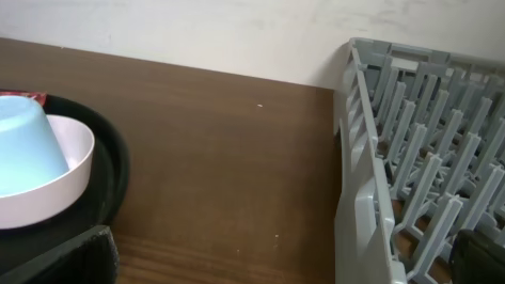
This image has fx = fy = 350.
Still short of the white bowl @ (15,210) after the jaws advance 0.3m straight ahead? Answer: nope
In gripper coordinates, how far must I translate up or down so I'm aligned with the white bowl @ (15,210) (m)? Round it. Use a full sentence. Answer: The up/down move of the end effector in its own frame that lines it up with the white bowl @ (15,210) is 0.10m down.
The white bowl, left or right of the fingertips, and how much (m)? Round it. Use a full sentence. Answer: The sideways correction needed to align the end effector with the white bowl is 0.21m to the left.
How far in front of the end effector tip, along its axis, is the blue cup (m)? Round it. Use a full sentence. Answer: The along-axis distance from the fingertips to the blue cup works out to 0.15m.
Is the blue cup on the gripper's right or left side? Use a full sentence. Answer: Aligning the TCP with the blue cup requires a shift to the left.
